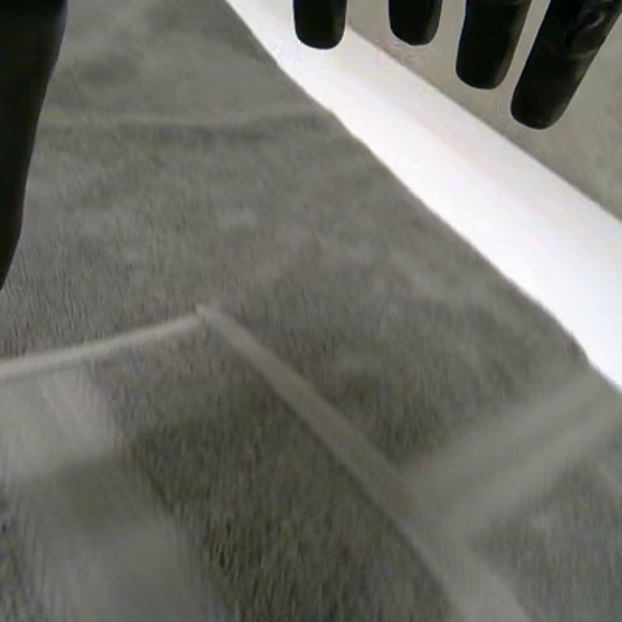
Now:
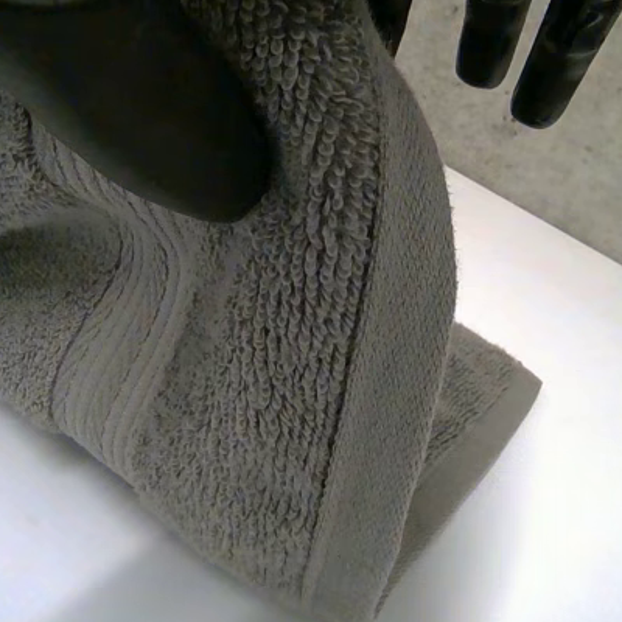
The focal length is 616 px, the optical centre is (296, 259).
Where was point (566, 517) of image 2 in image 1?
out of view
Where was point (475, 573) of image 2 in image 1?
out of view
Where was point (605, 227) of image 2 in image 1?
out of view
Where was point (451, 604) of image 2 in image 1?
out of view
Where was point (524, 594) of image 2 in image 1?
out of view
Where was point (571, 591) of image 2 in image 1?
out of view
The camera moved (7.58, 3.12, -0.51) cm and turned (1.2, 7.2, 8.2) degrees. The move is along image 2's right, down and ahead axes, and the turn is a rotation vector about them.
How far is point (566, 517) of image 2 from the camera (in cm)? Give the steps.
In image 1: out of view, so can't triangulate
Depth by eye ≈ 32.8 cm
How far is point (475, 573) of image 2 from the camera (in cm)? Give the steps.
In image 1: out of view, so can't triangulate
Depth by eye ≈ 28.5 cm
